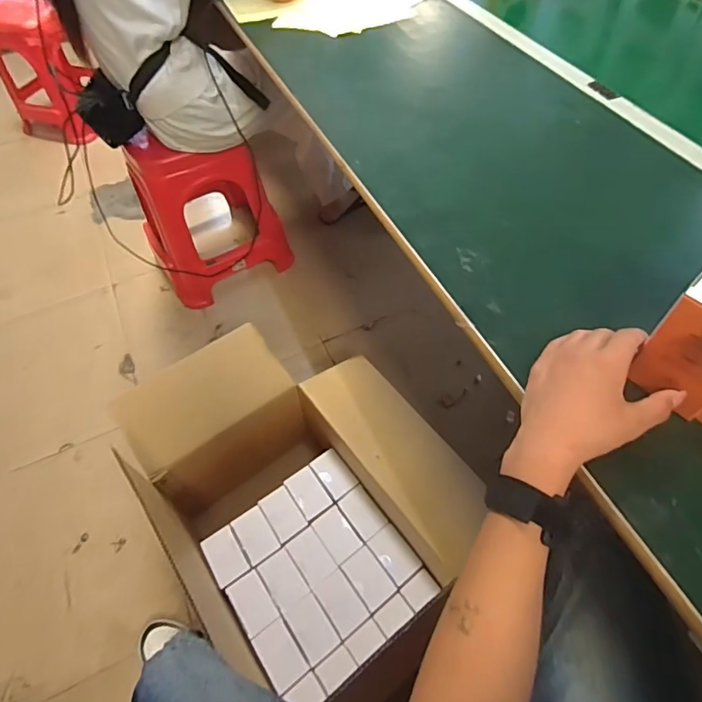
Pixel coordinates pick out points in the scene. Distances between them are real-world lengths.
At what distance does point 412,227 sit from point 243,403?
57.8 centimetres

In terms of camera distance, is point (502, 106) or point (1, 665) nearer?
point (502, 106)

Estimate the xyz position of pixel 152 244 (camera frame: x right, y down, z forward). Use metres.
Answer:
(-0.546, -0.297, 1.346)

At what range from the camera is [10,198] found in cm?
159.3

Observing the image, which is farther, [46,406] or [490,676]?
[46,406]

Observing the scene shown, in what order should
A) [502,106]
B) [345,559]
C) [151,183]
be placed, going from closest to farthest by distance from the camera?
[502,106] < [345,559] < [151,183]

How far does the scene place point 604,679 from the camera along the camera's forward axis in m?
0.504

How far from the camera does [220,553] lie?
3.097ft

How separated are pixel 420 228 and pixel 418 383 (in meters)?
0.734

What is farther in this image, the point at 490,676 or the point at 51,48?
the point at 51,48

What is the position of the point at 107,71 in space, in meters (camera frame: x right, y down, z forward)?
(-0.512, -0.591, 1.004)

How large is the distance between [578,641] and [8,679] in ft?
3.180

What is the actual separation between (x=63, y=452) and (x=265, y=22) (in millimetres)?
1040

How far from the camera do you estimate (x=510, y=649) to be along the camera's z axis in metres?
0.332

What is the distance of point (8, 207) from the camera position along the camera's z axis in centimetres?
158.3

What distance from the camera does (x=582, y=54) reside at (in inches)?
43.58

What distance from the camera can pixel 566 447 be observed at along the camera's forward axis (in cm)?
35.6

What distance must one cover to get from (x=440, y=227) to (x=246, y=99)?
739 mm

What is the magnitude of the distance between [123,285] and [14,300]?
336 mm

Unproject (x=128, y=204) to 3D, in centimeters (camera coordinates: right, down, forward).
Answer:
(-76.4, -51.0, 167.4)

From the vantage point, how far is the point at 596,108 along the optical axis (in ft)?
2.150

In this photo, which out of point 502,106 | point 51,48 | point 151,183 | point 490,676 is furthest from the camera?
point 51,48

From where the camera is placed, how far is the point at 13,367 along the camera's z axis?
129.5 cm
